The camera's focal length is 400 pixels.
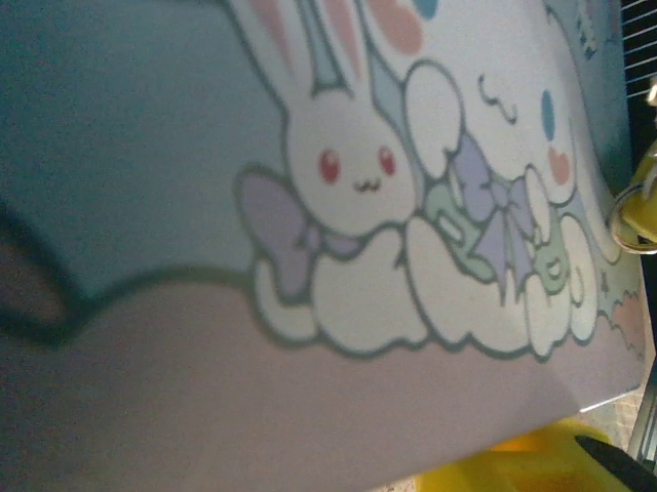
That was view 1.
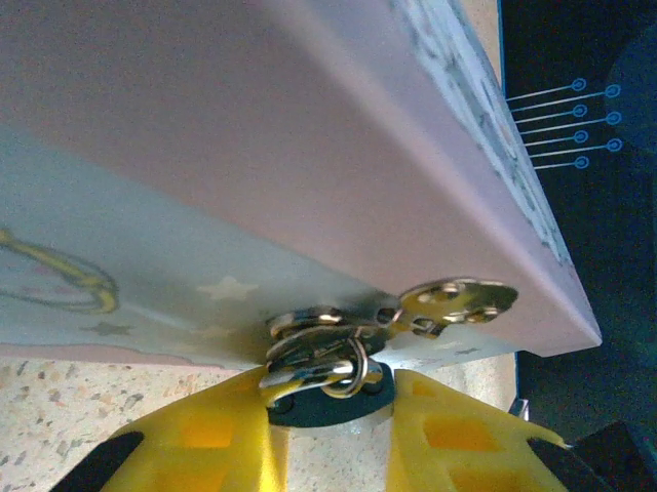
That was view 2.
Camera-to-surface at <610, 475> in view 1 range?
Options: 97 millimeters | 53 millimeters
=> 53 millimeters
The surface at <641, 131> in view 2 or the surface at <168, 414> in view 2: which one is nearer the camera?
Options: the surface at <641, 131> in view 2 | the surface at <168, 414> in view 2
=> the surface at <168, 414> in view 2
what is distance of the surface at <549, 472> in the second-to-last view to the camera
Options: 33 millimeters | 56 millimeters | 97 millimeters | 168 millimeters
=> 56 millimeters
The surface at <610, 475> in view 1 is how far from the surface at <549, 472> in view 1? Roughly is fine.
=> 7 millimeters
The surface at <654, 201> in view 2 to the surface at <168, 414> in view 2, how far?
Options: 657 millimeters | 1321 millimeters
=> 657 millimeters
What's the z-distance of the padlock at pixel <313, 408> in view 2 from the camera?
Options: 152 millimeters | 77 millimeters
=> 77 millimeters
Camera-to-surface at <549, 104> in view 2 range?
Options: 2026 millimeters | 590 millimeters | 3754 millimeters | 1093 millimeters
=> 590 millimeters
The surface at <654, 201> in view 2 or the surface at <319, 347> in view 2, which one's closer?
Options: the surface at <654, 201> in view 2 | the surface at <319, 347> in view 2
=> the surface at <319, 347> in view 2
